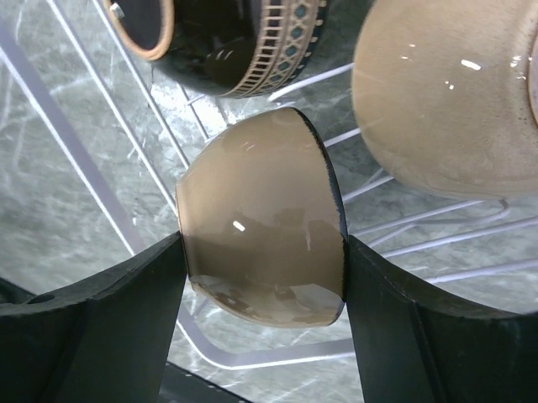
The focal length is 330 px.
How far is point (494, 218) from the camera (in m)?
0.23
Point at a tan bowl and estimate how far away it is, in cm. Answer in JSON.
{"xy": [261, 207], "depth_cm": 12.6}
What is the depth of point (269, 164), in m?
0.13
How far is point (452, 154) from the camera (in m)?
0.12
